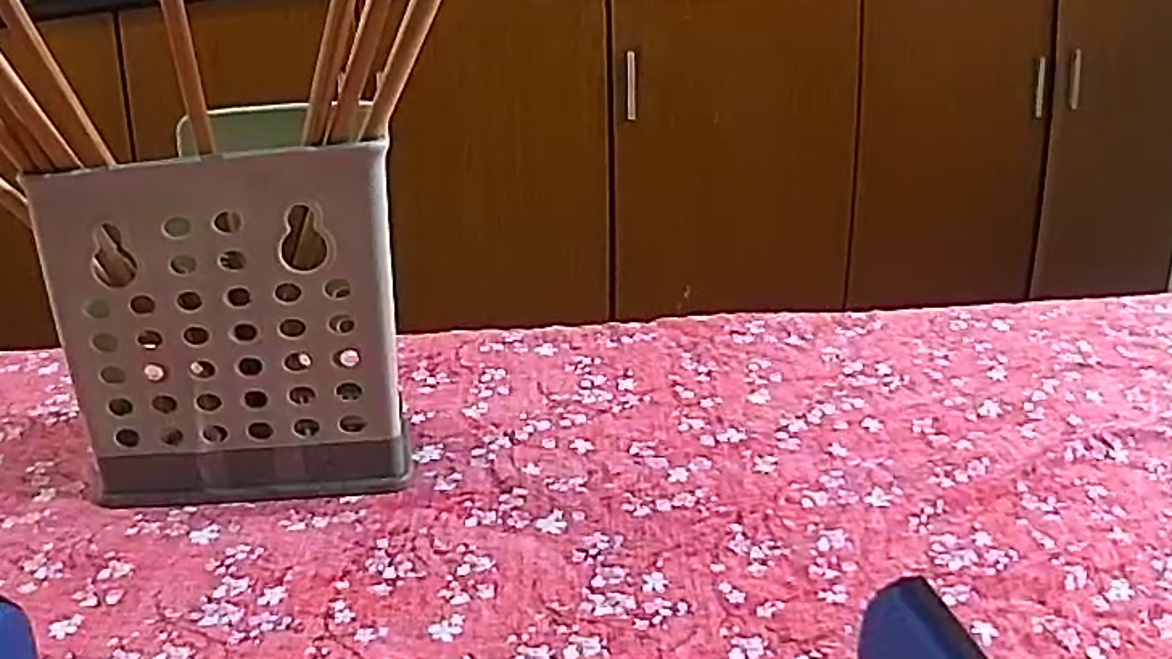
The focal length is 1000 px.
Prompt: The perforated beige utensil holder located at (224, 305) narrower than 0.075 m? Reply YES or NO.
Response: NO.

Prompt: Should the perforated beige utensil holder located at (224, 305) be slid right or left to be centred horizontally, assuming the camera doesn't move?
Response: Right.

